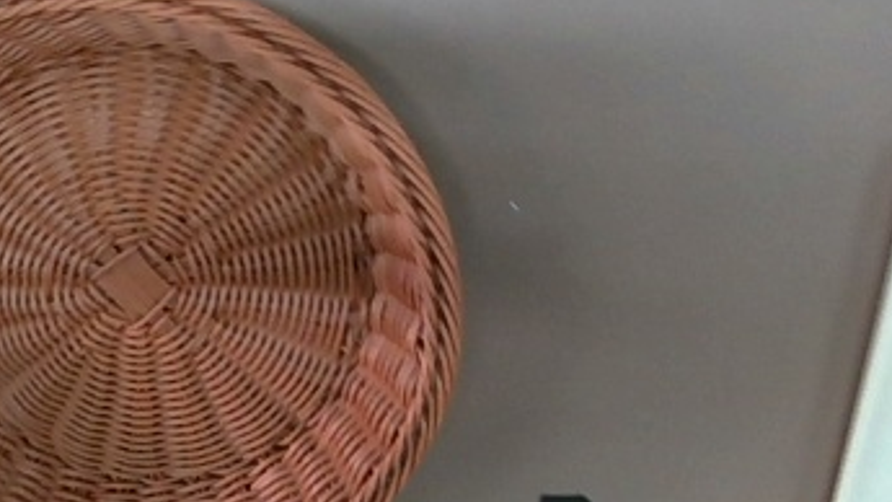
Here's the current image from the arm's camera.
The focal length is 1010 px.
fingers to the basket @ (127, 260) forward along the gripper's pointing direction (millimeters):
307
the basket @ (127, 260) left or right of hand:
left
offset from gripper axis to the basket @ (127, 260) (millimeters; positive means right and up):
[-72, -52]
